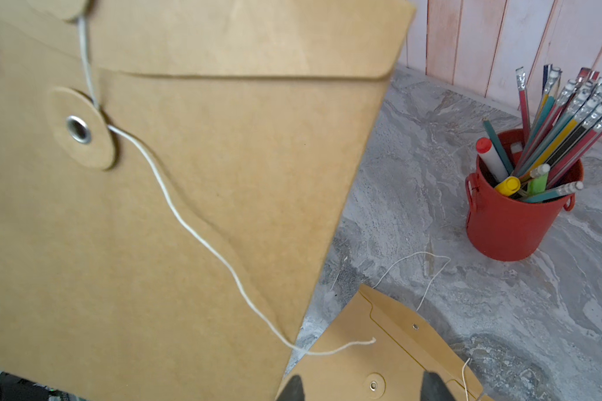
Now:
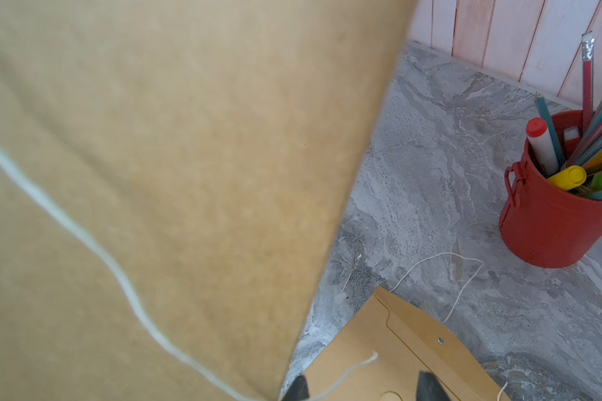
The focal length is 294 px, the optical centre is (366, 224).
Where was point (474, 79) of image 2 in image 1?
[444, 97]
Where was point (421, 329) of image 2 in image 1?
[399, 319]
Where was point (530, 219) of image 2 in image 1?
[485, 220]
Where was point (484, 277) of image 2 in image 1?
[453, 271]
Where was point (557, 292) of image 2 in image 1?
[514, 281]
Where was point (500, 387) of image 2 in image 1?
[464, 362]
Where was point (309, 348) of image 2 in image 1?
[303, 341]
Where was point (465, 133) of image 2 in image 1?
[437, 145]
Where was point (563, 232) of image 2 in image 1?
[512, 230]
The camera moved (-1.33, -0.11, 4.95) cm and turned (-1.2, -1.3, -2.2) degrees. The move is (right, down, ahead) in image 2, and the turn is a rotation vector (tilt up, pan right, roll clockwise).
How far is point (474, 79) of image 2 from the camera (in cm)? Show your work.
Match in image 1: (444, 97)
Lens distortion: small, but non-square pixels can throw off triangulation
Depth ≈ 48.8 cm
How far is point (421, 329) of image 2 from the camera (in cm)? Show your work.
Match in image 1: (399, 319)
Lens distortion: small, but non-square pixels can throw off triangulation
Depth ≈ 30.1 cm
